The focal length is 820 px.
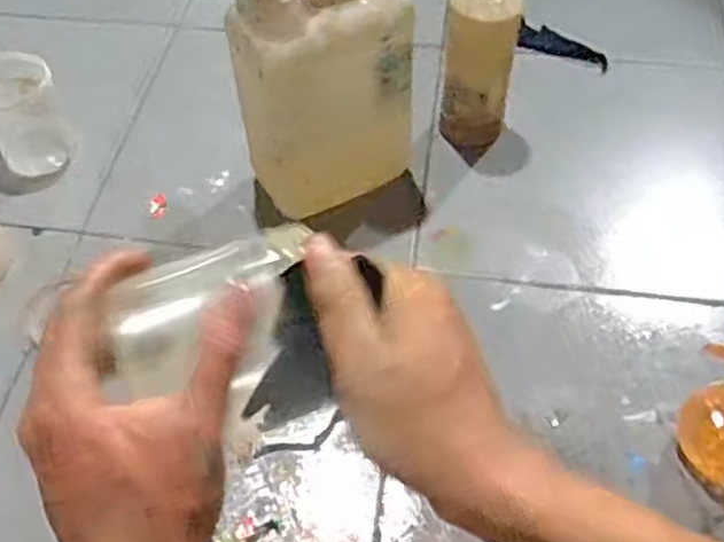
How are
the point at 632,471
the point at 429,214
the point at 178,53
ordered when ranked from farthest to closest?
the point at 178,53
the point at 429,214
the point at 632,471

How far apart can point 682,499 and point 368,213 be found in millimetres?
441

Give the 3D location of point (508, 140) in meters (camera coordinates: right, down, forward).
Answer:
(0.182, -0.163, 1.012)

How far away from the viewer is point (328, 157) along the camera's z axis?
0.902 meters

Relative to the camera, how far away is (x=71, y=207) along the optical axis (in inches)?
39.32

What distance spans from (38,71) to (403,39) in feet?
1.570

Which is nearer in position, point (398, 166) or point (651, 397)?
point (651, 397)

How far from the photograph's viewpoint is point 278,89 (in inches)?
31.49

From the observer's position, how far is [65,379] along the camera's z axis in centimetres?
33.0

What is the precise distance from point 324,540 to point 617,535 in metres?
0.497

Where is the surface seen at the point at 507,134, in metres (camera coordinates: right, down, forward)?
(0.181, -0.170, 1.012)

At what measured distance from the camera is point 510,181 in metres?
1.016

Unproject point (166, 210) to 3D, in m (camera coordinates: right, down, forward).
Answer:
(-0.239, -0.075, 0.993)

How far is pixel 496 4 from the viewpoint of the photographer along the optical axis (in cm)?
89.4

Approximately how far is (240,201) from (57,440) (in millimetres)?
691

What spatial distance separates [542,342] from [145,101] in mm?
625

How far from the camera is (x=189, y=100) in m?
1.101

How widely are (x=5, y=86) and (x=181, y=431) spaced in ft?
2.693

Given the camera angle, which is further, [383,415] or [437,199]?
[437,199]

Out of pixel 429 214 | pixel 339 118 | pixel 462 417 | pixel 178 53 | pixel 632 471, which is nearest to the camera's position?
pixel 462 417

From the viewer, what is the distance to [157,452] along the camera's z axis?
322 mm

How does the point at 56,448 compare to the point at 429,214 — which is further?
the point at 429,214

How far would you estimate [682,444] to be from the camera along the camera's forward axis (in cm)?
78.2
